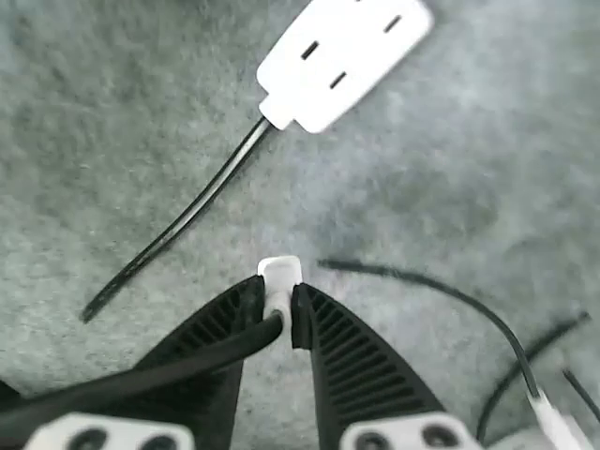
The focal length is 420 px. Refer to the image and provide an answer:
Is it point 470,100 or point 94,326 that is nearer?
point 470,100

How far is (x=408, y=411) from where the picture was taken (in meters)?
0.08

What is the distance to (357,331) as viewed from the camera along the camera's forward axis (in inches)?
4.10

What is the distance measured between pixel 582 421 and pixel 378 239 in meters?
0.17

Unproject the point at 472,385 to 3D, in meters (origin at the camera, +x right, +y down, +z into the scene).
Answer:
(0.090, 0.084, 0.219)

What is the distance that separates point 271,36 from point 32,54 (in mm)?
84

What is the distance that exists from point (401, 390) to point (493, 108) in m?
0.12

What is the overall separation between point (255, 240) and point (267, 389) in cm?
8.8

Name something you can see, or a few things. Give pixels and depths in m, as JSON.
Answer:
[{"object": "white two-prong plug", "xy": [280, 273], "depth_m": 0.133}, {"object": "white outlet socket", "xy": [342, 49], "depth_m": 0.142}]

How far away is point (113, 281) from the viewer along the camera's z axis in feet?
0.63

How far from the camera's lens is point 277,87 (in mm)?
149

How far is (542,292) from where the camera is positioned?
19.2 cm

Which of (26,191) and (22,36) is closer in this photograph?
(22,36)

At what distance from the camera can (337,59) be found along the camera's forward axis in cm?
14.3

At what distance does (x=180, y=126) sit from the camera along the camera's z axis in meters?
0.16

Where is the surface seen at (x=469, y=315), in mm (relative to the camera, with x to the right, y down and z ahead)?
(81, 44, 198)

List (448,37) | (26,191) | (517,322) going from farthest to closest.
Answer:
(517,322) > (26,191) > (448,37)

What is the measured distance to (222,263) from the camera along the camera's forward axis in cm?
18.7
